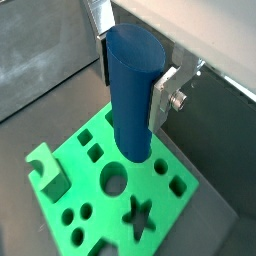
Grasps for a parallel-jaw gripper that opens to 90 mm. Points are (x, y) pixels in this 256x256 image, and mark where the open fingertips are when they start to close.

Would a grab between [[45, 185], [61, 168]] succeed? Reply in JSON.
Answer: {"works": false, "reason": "finger_hits_object"}

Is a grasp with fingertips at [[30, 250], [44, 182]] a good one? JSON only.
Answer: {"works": false, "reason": "slips"}

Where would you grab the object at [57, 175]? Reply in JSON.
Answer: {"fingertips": [[51, 203], [58, 149]]}

